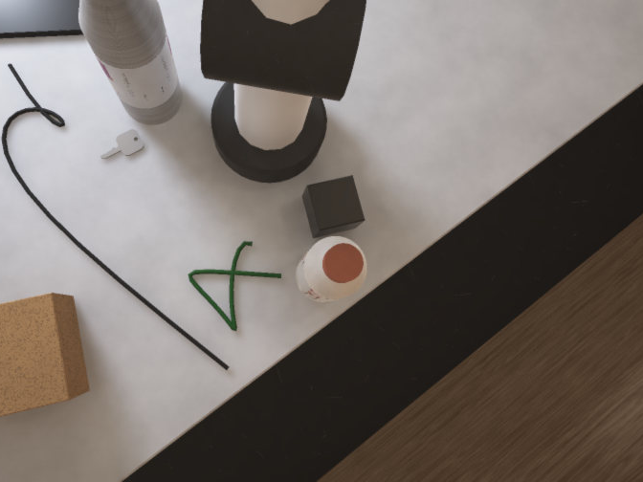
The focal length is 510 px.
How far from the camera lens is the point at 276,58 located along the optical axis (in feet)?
1.000

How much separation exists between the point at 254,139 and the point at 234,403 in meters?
0.731

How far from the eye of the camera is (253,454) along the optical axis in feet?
3.392

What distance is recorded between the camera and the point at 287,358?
1.074 m

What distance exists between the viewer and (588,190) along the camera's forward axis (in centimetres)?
124.0

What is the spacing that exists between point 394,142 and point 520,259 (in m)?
0.762

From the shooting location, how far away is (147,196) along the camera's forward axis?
0.489m

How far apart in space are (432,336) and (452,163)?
0.661 meters

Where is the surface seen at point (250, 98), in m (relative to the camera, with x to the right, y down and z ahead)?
(-0.054, -0.107, 0.382)

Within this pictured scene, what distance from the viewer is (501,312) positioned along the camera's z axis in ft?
3.812

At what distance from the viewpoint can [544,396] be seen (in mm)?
777

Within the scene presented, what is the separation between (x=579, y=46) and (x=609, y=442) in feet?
1.444

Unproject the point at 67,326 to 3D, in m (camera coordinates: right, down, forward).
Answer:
(-0.220, 0.074, 0.430)

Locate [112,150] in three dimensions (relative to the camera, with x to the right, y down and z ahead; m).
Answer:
(-0.204, -0.088, 0.488)

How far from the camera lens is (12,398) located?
392mm

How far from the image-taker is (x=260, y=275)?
490mm
